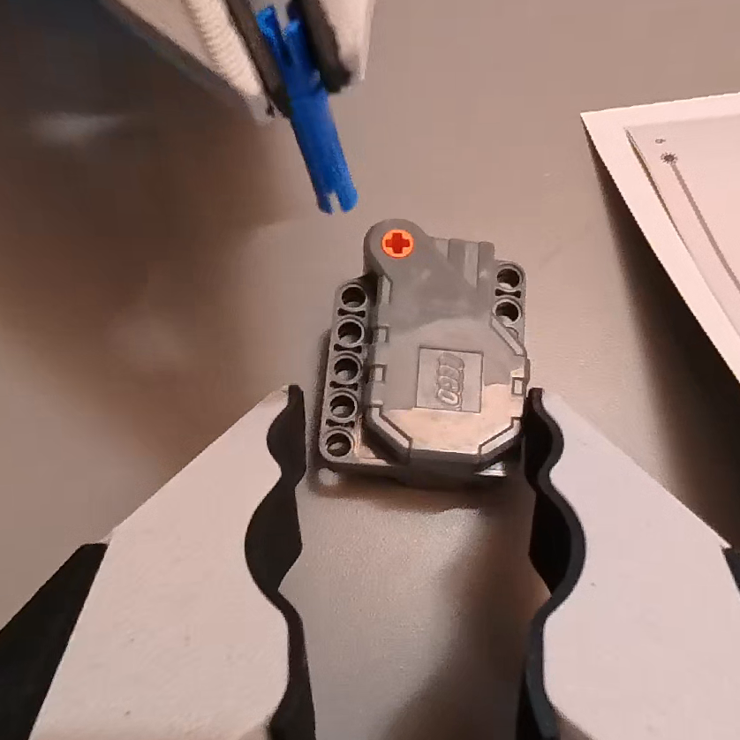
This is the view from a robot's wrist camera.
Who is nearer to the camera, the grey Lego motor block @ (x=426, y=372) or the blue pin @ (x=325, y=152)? blue pin
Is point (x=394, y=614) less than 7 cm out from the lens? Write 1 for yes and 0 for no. 0
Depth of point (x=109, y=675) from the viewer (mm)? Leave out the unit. 73
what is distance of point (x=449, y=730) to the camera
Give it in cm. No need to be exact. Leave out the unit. 13
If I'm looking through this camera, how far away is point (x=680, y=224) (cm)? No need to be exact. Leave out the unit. 16
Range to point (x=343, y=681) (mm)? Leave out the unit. 134
